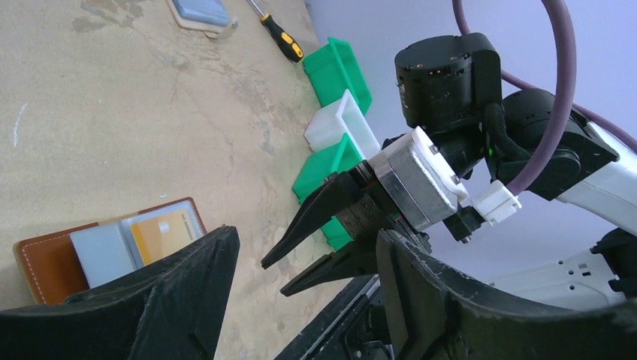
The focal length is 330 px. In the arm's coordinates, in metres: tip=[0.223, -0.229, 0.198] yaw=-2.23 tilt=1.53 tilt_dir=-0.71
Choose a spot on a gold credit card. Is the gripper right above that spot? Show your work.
Gold credit card: at (164, 232)
Going straight down, the gripper lands at: (101, 306)
Offset right in the image ≈ 0.019 m
Offset up in the image ≈ 0.064 m
Image right, in the arm's axes = (cos(yaw), sin(yaw)) = (cos(-2.23), sin(-2.23)) = (-0.612, -0.790)
Image up, in the arm's axes = (-sin(yaw), cos(yaw)) = (0.790, -0.612)
Move = offset right × image right + offset up × image up = 0.019 × (-0.612, -0.790) + 0.064 × (0.790, -0.612) = (0.039, -0.054) m
New position = tip + move = (0.223, -0.229) + (0.039, -0.054) = (0.262, -0.283) m
Distance to move = √(0.039² + (-0.054)²) = 0.067 m
Lined up (within 0.02 m)? 0.067 ≥ 0.02, so no
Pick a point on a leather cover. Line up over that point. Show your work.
Leather cover: at (45, 253)
Going straight down, the gripper lands at: (101, 306)
Offset right in the image ≈ -0.051 m
Offset up in the image ≈ 0.016 m
Image right, in the arm's axes = (cos(yaw), sin(yaw)) = (cos(-2.23), sin(-2.23)) = (-0.612, -0.790)
Image up, in the arm's axes = (-sin(yaw), cos(yaw)) = (0.790, -0.612)
Move = offset right × image right + offset up × image up = -0.051 × (-0.612, -0.790) + 0.016 × (0.790, -0.612) = (0.044, 0.030) m
New position = tip + move = (0.223, -0.229) + (0.044, 0.030) = (0.267, -0.199) m
Distance to move = √(0.044² + 0.030²) = 0.053 m
Lined up already (within 0.02 m)? 0.053 ≥ 0.02, so no
